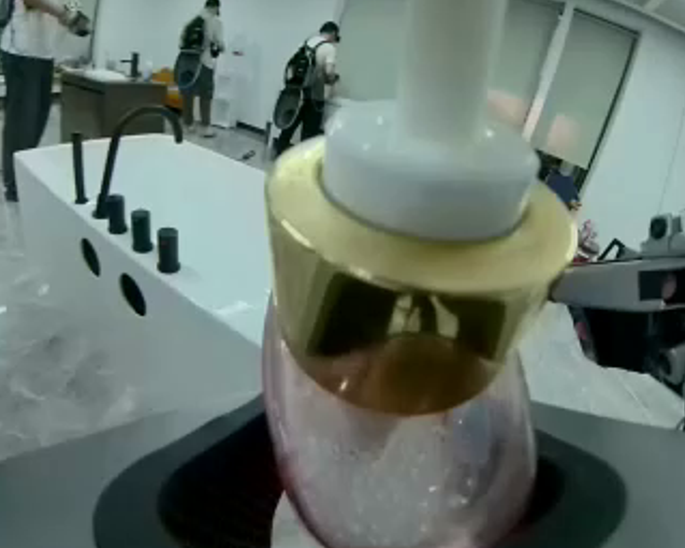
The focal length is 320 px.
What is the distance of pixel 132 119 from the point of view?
64.4cm

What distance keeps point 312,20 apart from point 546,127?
3.219 metres

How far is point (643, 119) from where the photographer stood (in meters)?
2.276

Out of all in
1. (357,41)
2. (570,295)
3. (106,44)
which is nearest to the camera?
(570,295)

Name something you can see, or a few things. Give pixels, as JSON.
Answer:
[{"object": "pink bottle", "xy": [398, 445]}]

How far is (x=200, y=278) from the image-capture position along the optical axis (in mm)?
638

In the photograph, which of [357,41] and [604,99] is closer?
[604,99]

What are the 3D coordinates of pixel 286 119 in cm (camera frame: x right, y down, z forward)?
(-61.8, -166.8, 323.5)

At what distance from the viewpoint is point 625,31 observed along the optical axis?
2107 millimetres

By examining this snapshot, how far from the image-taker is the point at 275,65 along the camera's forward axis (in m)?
3.888

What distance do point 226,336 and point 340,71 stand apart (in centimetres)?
417.3

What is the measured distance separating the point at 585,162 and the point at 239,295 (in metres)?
3.884

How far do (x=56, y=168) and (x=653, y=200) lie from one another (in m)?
4.518

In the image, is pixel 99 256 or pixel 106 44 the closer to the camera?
pixel 99 256

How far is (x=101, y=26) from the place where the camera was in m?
4.116

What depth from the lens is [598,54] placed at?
2.361 m

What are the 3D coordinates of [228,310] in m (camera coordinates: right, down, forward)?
(-0.209, 0.070, 0.584)

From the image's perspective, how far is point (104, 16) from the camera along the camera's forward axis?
13.130 feet
